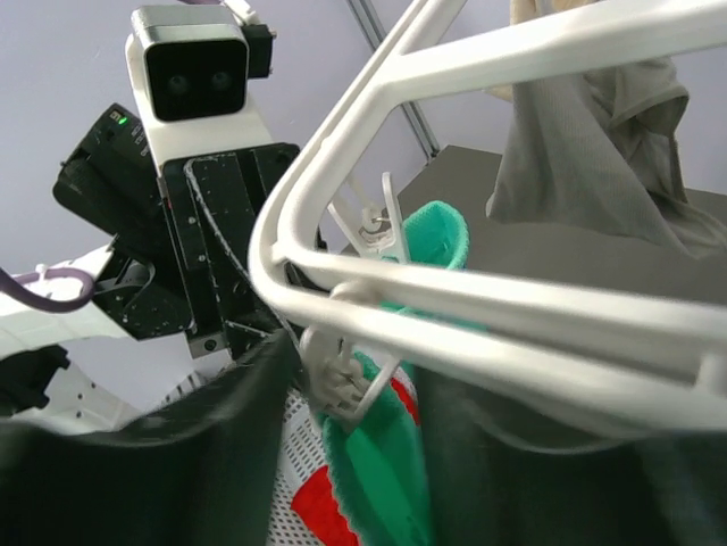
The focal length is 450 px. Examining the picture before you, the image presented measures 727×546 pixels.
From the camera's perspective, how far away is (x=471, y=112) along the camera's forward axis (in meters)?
0.879

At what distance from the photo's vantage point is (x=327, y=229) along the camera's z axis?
1024 millimetres

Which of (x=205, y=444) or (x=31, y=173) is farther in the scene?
(x=31, y=173)

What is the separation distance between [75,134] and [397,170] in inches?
25.56

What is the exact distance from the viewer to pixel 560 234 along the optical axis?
27.30 inches

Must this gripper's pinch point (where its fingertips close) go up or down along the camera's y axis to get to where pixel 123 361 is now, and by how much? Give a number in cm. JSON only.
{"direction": "down", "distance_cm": 14.4}

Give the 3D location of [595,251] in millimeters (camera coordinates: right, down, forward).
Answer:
(337, -36, 641)

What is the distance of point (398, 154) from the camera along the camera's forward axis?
1.048m

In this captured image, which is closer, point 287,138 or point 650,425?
point 650,425

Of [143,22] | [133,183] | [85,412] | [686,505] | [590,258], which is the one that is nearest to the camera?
[686,505]

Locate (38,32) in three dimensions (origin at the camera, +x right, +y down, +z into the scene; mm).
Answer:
(-464, -348, 629)

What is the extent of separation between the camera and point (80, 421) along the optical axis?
0.482 metres

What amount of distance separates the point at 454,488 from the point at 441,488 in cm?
1.6

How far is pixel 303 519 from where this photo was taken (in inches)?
22.22

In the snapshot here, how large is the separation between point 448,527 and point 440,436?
0.060 feet

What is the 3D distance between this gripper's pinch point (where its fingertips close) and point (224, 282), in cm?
8.4

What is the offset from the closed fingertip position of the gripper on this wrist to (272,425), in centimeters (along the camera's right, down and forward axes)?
(-2.0, 1.8, -3.5)

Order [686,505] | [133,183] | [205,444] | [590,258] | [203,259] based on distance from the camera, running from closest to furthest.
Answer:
[686,505], [205,444], [203,259], [133,183], [590,258]

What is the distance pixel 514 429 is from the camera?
7.1 centimetres

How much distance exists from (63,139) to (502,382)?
818 millimetres

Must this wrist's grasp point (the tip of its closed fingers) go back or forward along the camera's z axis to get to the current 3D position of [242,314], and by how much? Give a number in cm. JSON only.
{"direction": "forward", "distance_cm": 6.1}

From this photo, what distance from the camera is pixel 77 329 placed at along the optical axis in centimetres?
34.2

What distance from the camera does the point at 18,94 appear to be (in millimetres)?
641

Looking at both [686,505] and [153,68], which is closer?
[686,505]

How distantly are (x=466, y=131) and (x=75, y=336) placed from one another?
82.3 centimetres

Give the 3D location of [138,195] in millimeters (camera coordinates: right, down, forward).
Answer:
(-132, -48, 258)

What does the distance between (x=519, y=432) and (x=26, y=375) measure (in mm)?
515
